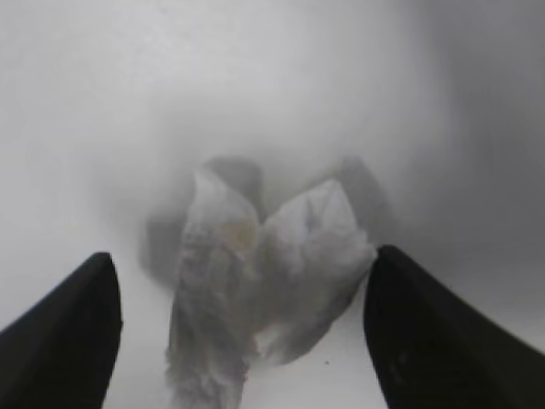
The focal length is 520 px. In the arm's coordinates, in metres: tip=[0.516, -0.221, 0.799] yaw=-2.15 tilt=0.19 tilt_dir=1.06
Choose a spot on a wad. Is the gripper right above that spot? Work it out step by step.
Wad: at (257, 287)
Spot straight below the gripper: (244, 292)
Offset right in the image ~ 0.003 m
Offset up in the image ~ 0.001 m
Image right, in the arm's axes = (cos(yaw), sin(yaw)) = (cos(-2.15), sin(-2.15)) = (-0.547, -0.837)
Image up, in the arm's axes = (-sin(yaw), cos(yaw)) = (0.837, -0.547)
Move = offset right * image right + offset up * image up = 0.003 * (-0.547, -0.837) + 0.001 * (0.837, -0.547) = (-0.001, -0.003) m
Goal = tip + move = (0.516, -0.221) + (-0.001, -0.003) = (0.515, -0.224) m
Length of the move = sqrt((-0.001)**2 + (-0.003)**2) = 0.003 m
Lined up (within 0.02 m)? 0.003 < 0.02, so yes
